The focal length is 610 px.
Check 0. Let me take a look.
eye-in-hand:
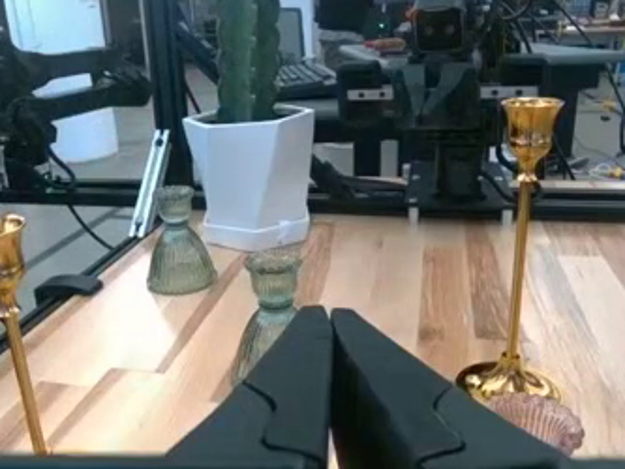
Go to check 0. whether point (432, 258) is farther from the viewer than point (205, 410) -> Yep.
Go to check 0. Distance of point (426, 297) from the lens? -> 55.7 centimetres, roughly.
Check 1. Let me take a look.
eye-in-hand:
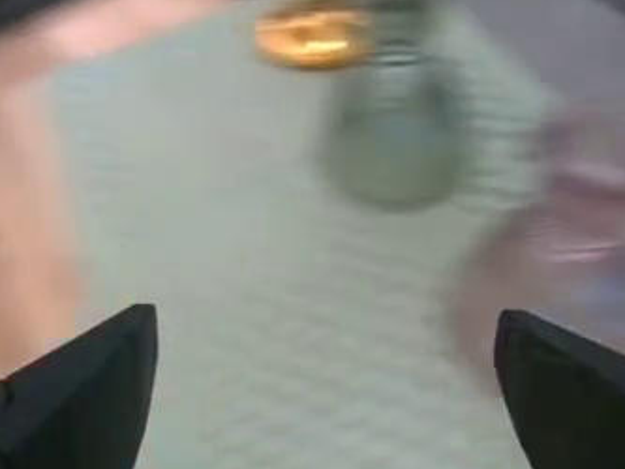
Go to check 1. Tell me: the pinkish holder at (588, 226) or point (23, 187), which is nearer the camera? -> The closer one is the pinkish holder at (588, 226).
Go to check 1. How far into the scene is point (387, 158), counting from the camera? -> It's roughly 48.6 centimetres from the lens.
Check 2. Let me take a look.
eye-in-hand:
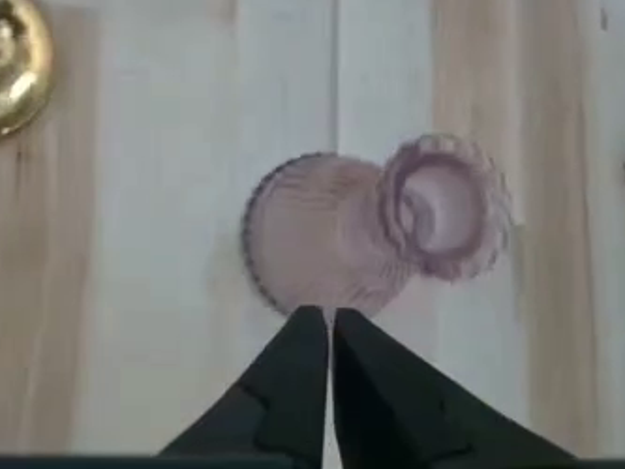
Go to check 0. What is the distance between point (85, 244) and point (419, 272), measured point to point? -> Looks like 39.1 centimetres.
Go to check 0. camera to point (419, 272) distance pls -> Approximately 60.7 centimetres.
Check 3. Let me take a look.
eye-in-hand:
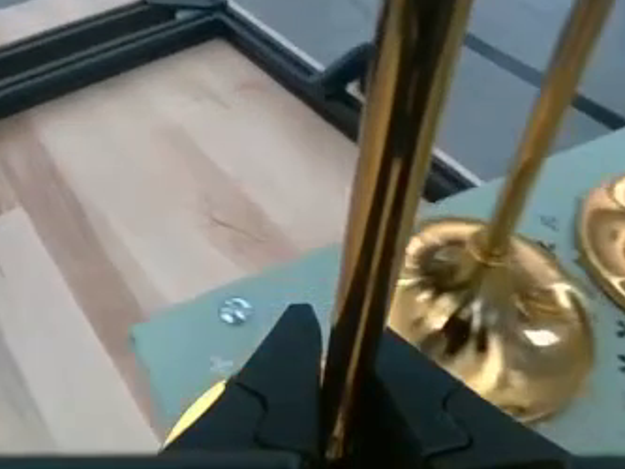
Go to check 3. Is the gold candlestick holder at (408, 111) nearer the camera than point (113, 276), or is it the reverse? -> The gold candlestick holder at (408, 111) is closest.
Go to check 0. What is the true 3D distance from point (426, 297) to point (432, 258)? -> Roughly 9.3 centimetres in a straight line.
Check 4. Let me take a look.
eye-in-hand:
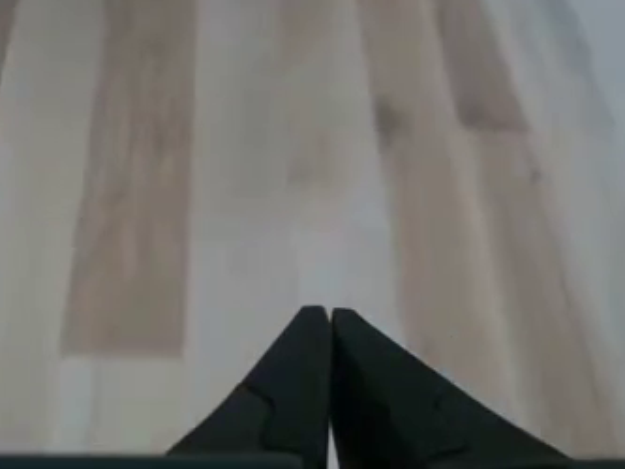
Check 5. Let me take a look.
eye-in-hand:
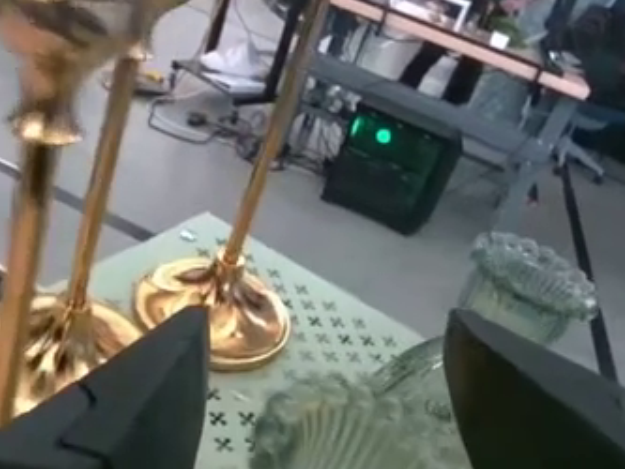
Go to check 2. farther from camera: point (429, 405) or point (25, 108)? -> Probably point (25, 108).
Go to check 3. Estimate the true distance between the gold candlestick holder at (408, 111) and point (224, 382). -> Approximately 11.6 centimetres.
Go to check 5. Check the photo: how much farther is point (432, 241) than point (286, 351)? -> Roughly 265.1 centimetres farther from the camera.
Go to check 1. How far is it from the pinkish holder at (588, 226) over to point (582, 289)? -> Roughly 4.8 centimetres.
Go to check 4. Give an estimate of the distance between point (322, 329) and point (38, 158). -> roughly 21.2 centimetres
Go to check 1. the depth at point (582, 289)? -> Its depth is about 40.2 centimetres.
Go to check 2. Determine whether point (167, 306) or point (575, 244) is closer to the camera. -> Point (167, 306), by the look of it.
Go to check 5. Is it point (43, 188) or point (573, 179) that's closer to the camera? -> Point (43, 188), I think.
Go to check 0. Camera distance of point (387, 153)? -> 114.0 centimetres.
